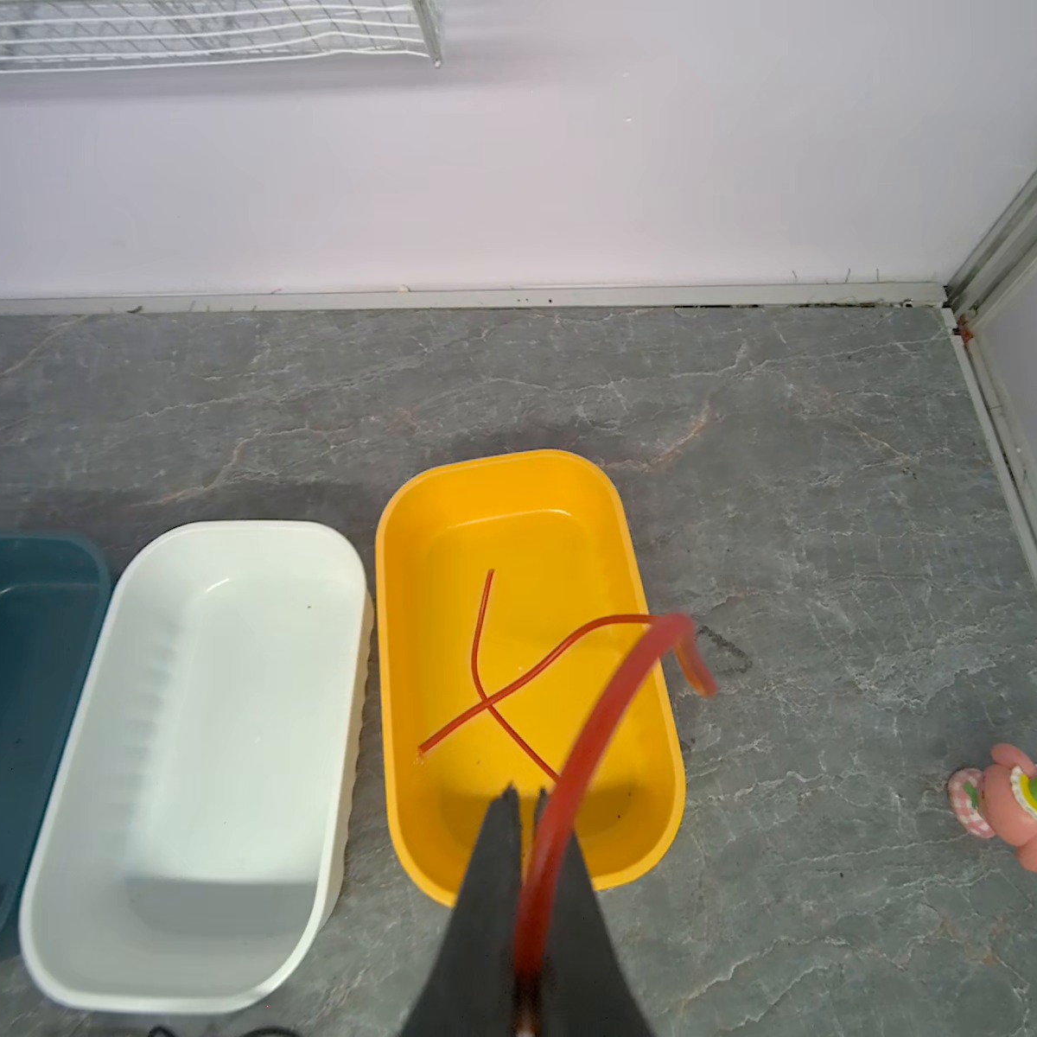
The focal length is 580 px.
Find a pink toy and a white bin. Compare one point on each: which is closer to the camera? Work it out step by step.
Pink toy: at (1010, 801), depth ~ 32.1 cm
White bin: at (181, 891), depth ~ 35.7 cm
Compare the depths: 32.1 < 35.7
Answer: pink toy
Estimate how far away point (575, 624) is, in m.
0.41
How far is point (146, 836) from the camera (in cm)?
37.0
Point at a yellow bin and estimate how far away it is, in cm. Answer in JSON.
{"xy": [526, 516], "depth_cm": 44.6}
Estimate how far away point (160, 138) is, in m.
0.45
